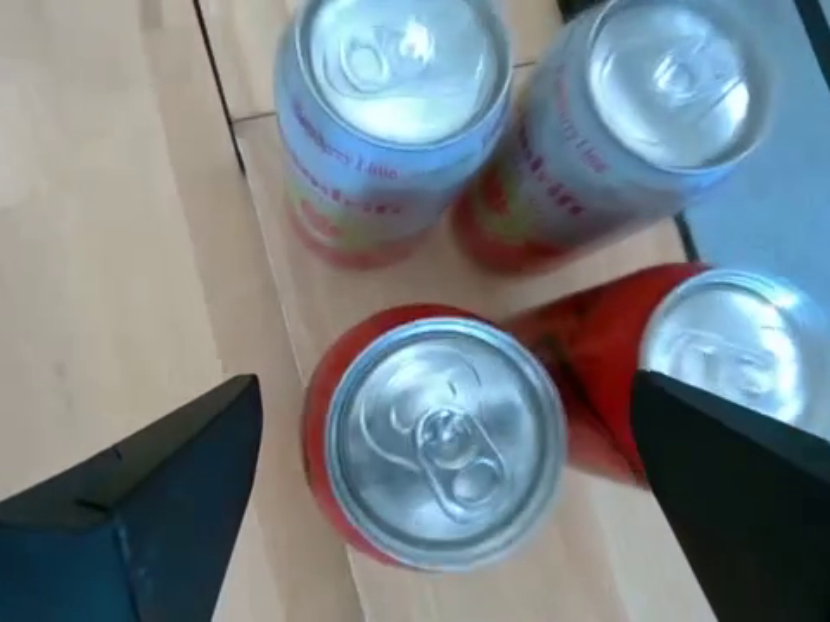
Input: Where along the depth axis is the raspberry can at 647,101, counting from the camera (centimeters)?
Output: 14.4
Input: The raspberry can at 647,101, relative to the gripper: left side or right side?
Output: right
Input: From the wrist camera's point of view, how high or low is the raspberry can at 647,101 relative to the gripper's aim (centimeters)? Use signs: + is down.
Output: -5.6
